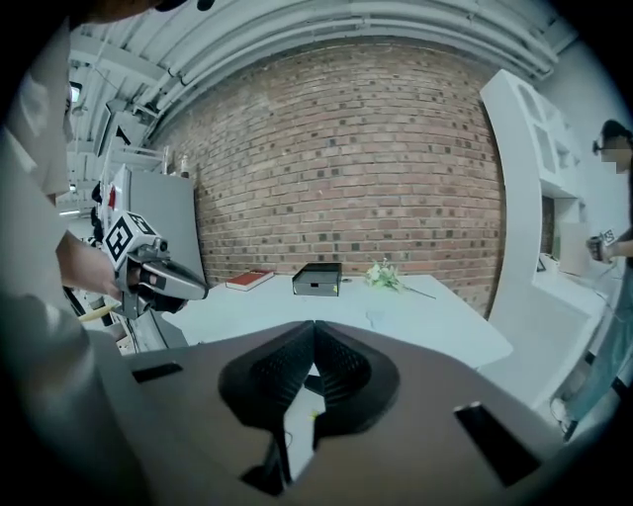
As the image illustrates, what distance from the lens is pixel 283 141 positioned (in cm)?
77.5

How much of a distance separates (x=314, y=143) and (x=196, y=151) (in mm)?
1079

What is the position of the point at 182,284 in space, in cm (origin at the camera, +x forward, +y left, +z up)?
(16.8, 19.4, -4.9)

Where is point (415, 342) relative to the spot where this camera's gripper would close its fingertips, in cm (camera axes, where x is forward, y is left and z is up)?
(20.1, -25.9, -18.4)

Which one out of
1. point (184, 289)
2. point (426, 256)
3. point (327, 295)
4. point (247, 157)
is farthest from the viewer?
point (247, 157)

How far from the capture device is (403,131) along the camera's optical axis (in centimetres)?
61.7

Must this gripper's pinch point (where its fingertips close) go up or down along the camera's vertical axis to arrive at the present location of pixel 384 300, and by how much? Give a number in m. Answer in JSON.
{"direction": "down", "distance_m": 0.142}

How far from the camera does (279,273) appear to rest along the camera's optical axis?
0.94 m

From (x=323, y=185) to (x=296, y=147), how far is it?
0.29m

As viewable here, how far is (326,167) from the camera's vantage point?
2.472ft

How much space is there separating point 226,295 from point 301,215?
0.58m

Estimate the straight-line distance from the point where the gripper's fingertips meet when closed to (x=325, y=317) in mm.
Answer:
406

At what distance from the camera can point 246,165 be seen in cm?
85.6

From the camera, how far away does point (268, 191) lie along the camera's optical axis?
856 mm

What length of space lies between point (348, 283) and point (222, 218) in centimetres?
97.8

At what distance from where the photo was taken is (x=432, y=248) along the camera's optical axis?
2.295 ft

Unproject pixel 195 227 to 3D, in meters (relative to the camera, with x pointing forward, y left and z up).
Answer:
(0.971, 0.958, 0.177)

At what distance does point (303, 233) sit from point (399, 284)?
1.852 feet

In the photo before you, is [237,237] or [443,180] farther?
[237,237]

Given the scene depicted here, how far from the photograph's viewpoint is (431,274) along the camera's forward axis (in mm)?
721

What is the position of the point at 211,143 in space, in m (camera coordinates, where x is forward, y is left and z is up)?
(0.889, 0.851, 0.853)

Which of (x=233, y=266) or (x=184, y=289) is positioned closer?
(x=184, y=289)

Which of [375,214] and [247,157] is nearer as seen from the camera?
[375,214]

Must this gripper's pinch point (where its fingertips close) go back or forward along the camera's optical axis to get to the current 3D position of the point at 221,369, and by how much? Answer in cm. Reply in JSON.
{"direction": "back", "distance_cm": 6.7}

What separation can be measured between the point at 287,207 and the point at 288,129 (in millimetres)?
485

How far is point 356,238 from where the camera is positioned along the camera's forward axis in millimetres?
791

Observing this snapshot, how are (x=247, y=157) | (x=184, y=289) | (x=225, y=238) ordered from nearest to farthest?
1. (x=184, y=289)
2. (x=247, y=157)
3. (x=225, y=238)
